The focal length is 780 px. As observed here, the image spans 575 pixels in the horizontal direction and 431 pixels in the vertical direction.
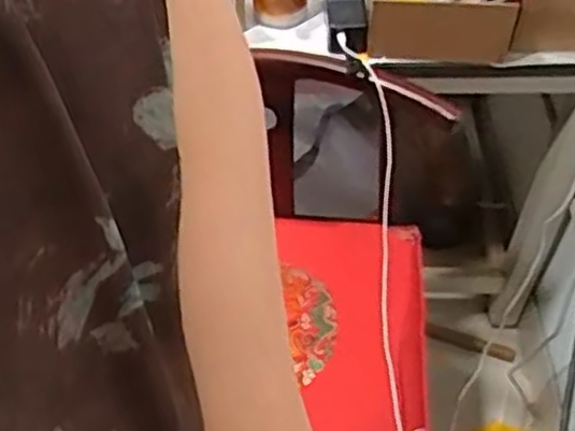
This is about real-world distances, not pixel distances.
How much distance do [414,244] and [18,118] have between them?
3.546 feet

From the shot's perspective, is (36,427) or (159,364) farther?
(159,364)

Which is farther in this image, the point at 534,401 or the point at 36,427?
the point at 534,401

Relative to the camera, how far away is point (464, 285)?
66.49 inches

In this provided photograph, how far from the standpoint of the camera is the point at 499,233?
1.714 metres

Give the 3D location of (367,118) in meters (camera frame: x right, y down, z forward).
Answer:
(0.188, -0.235, 1.911)

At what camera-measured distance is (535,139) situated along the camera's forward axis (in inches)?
62.25

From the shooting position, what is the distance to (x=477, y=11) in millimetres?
1098

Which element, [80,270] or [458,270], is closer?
[80,270]

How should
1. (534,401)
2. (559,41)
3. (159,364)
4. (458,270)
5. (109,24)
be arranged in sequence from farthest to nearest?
(458,270), (534,401), (559,41), (159,364), (109,24)

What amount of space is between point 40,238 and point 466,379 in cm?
140.3

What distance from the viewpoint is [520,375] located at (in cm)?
155.5

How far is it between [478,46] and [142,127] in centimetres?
94.7

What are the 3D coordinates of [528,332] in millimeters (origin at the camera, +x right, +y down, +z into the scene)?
(474, 231, 1616)

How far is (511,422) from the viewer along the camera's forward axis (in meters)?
1.559

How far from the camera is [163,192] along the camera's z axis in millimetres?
243

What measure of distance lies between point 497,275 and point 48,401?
1.488 metres

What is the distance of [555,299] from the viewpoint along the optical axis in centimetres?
143.0

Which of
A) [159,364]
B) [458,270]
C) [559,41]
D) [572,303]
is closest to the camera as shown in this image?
[159,364]

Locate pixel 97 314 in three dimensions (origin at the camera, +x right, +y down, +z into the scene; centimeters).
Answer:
(-6.0, 3.1, 24.1)

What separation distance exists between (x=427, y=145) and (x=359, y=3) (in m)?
0.753

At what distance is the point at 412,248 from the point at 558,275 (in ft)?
1.122

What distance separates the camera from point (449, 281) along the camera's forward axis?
68.75 inches
